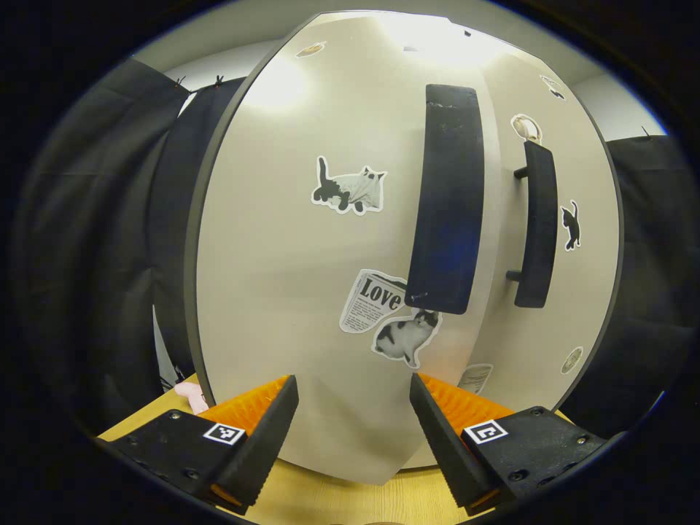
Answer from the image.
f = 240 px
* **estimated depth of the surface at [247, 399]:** 3.7 inches
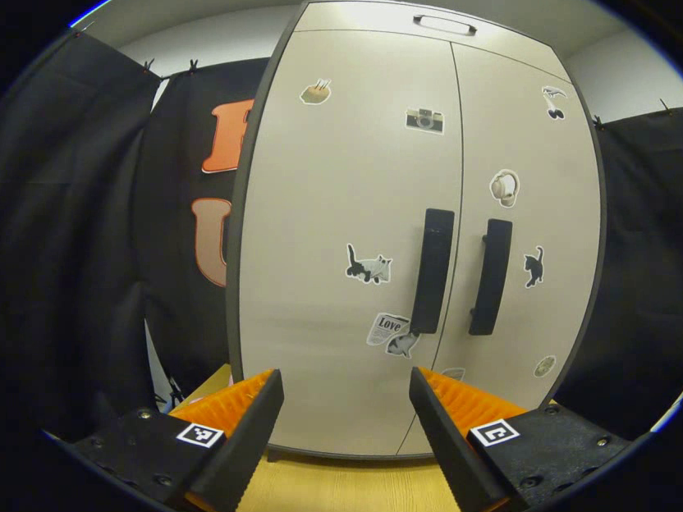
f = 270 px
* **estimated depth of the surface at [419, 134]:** 11.0 inches
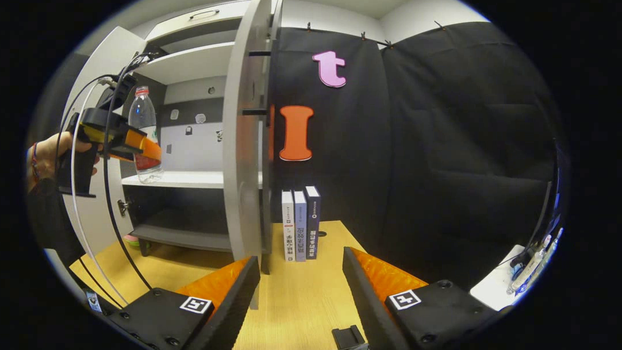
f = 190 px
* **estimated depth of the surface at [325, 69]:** 35.1 inches
